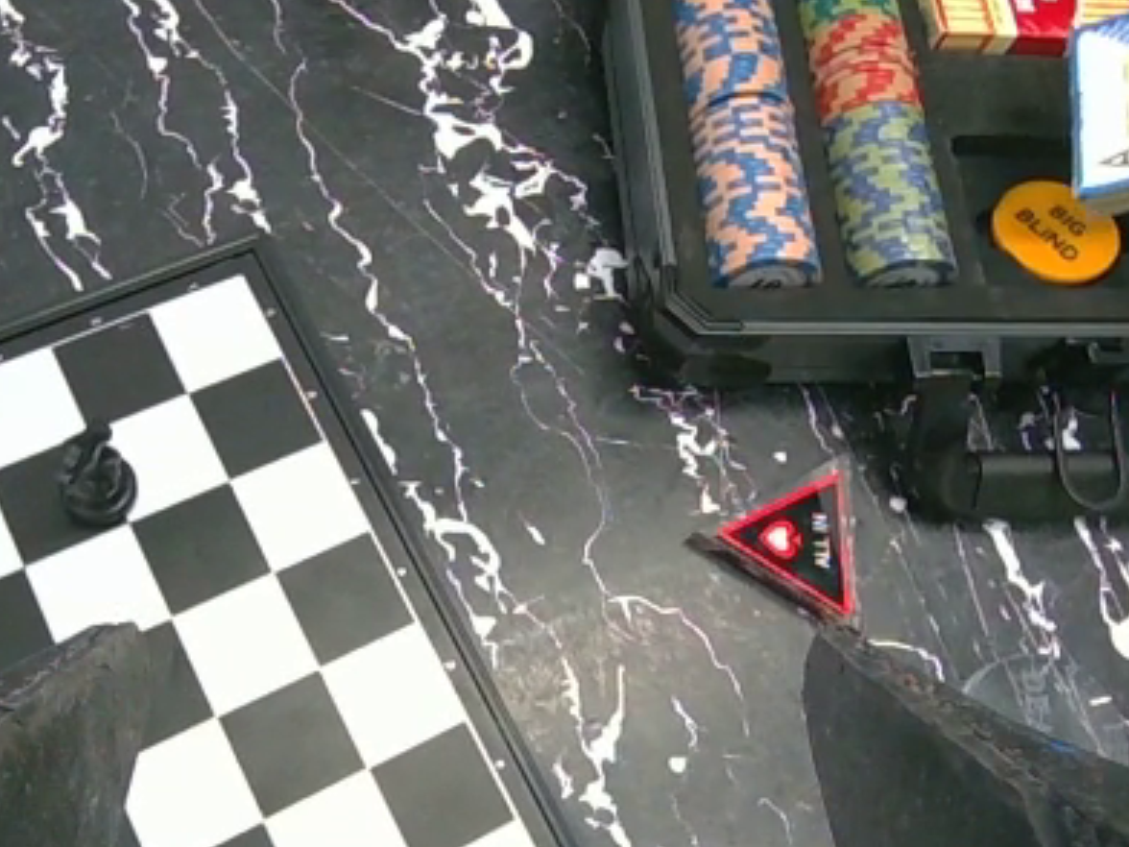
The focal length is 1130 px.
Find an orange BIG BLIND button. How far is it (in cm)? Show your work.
Location: (1058, 237)
Edges: (1004, 196), (1103, 270)
Size in pixels = sqrt((1103 - 1004)^2 + (270 - 196)^2) = 124 px
Real size ≈ 4.7 cm
Depth = focal length * real size / size in pixels = 1130 * 4.7 / 124 = 42.8 cm
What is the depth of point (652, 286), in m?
0.405
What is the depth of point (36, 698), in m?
0.113
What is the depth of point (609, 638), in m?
0.403
